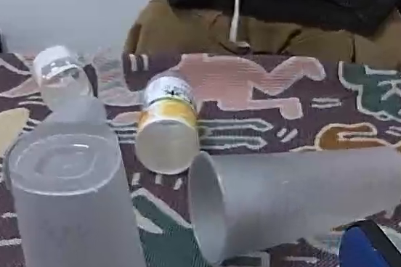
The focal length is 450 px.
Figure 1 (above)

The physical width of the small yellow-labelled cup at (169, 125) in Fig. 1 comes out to 0.058 m.
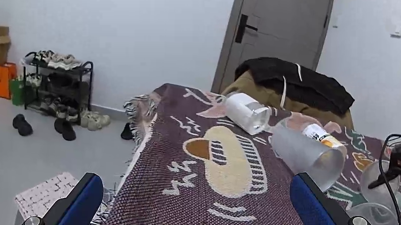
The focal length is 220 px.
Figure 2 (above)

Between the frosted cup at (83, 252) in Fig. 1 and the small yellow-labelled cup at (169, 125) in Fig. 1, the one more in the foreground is the frosted cup.
